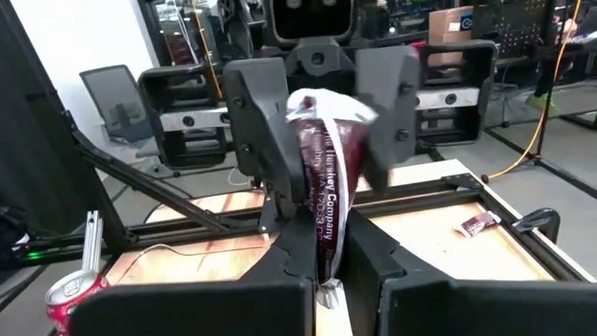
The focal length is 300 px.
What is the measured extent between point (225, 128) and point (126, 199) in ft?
10.077

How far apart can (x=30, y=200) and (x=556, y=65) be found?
2.516 metres

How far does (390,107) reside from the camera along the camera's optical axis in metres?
0.124

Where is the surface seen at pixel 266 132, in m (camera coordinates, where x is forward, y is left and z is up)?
(0.119, 0.015, 0.014)

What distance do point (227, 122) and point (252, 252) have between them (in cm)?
44.2

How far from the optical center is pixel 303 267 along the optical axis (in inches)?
2.52

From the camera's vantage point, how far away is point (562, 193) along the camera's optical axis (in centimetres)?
185.7

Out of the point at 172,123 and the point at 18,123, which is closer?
the point at 172,123

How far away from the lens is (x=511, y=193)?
1943 mm

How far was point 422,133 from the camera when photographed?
182 mm

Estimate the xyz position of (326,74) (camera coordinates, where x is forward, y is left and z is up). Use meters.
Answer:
(0.165, -0.012, 0.051)

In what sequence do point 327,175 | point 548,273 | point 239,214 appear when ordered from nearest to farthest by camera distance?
point 327,175 < point 548,273 < point 239,214

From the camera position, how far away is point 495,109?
306.8cm

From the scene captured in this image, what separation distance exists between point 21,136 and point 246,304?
2.277ft

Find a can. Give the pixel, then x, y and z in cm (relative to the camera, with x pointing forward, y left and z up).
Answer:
(69, 294), at (35.7, 28.1, -15.2)

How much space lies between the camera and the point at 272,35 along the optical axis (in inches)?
6.73

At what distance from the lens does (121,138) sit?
3002 millimetres

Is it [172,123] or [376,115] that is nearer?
[376,115]
